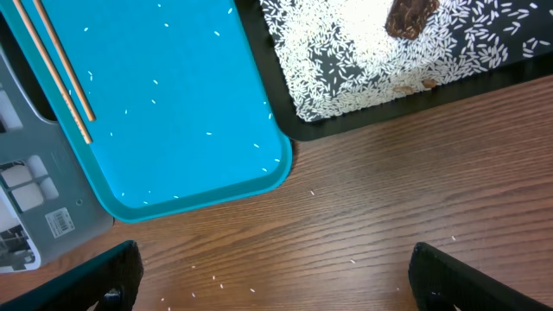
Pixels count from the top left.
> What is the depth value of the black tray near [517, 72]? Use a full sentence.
Along the camera's viewing axis, the black tray near [517, 72] is 21.5 centimetres out.
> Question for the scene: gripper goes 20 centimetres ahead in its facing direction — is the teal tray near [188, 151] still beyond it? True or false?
True.
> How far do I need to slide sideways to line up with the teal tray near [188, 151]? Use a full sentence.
Relative to the jaws, the side-to-side position of the teal tray near [188, 151] is 10.5 centimetres left.
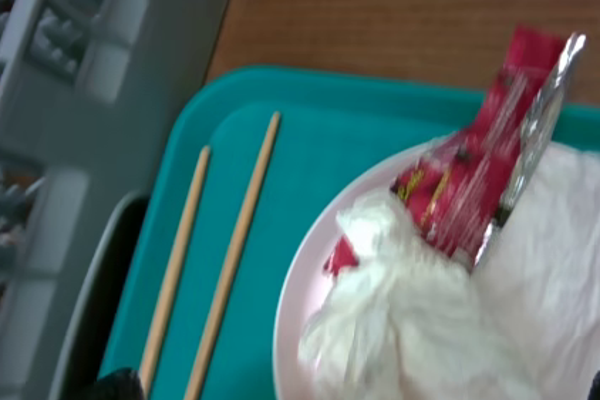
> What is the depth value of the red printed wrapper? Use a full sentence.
Along the camera's viewing axis, the red printed wrapper is 19.4 centimetres out.
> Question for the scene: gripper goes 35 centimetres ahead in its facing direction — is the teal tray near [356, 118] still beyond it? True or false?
False.
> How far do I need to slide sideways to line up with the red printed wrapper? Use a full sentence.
Relative to the jaws, the side-to-side position of the red printed wrapper is 3.6 centimetres right.
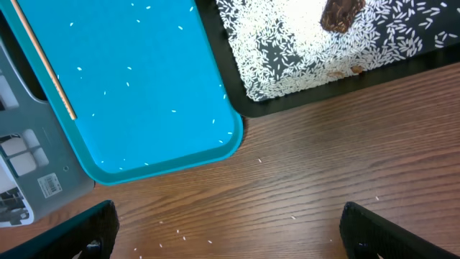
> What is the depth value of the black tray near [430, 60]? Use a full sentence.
Along the camera's viewing axis, the black tray near [430, 60] is 21.5 centimetres out.
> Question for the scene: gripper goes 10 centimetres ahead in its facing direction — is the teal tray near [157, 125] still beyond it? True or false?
True.
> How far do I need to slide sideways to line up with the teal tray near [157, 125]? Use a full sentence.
Relative to the jaws, the side-to-side position of the teal tray near [157, 125] is 10.5 centimetres left.
